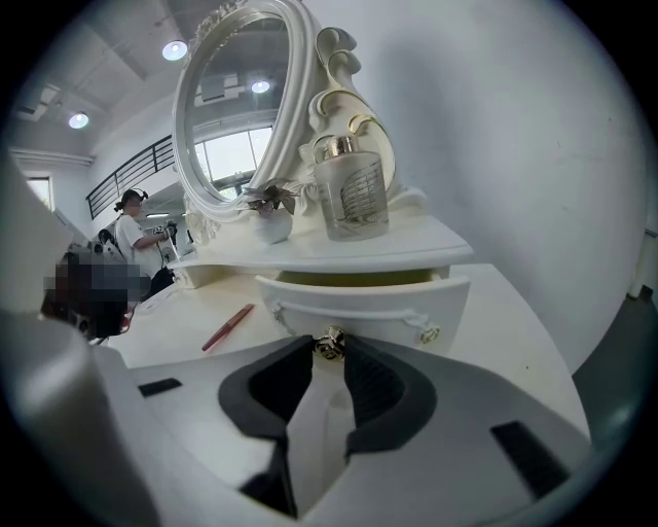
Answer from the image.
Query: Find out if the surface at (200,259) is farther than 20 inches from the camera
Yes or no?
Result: No
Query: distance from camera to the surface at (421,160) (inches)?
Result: 13.7
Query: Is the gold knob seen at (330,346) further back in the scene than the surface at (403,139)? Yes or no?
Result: No
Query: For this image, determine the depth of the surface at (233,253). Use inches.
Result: 9.4
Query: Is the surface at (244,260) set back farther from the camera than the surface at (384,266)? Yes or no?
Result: Yes
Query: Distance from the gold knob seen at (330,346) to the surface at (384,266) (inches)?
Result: 2.6
